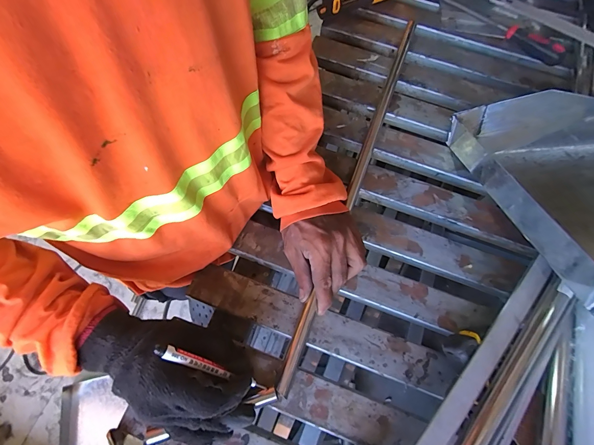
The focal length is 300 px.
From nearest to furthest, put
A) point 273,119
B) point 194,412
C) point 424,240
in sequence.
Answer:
point 194,412
point 273,119
point 424,240

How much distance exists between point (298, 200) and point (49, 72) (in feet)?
0.824

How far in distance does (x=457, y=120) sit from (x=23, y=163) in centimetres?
49.1

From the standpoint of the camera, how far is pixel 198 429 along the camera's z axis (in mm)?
294

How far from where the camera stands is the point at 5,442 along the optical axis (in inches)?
40.38

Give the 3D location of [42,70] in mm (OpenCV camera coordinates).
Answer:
(-120, -72, 142)

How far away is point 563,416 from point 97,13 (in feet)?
1.746

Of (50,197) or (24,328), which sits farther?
(24,328)

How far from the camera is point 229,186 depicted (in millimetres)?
326

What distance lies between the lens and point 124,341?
0.292 meters

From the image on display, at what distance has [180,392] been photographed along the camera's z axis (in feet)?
0.862

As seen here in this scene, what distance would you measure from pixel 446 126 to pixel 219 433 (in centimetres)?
51.6

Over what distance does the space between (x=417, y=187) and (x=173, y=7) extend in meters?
0.382

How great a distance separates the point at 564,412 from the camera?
1.082 feet

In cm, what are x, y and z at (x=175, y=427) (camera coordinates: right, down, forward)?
(-11.8, 20.0, 29.4)

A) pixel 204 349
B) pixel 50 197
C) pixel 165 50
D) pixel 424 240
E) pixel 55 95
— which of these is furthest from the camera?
pixel 424 240

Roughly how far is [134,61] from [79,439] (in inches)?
53.25

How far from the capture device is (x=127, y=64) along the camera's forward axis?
16.9cm

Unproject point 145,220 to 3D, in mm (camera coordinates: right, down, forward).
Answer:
(-143, -2, 285)

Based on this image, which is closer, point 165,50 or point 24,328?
point 165,50

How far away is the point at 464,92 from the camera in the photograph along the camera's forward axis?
531mm

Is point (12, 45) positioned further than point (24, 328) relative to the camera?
No

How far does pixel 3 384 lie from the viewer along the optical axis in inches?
43.05
